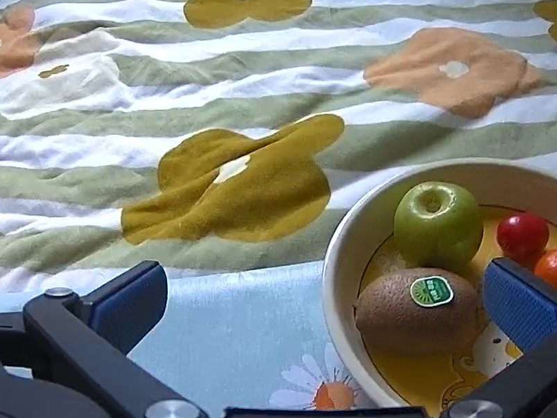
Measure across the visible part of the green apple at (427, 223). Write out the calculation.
True size ≈ 5.2 cm
Endpoints: (393, 219), (482, 230)
Apparent size = √((482 − 393)² + (230 − 219)²) = 90 px
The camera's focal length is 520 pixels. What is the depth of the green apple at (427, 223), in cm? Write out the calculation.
Distance from the camera = focal length × true size / apparent size = 520 × 5.2 / 90 = 30.0 cm
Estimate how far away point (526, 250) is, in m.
0.29
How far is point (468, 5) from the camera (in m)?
1.02
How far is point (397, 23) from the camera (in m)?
0.95
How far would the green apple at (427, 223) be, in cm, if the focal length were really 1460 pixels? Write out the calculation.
Distance from the camera = focal length × true size / apparent size = 1460 × 5.2 / 90 = 84.4 cm
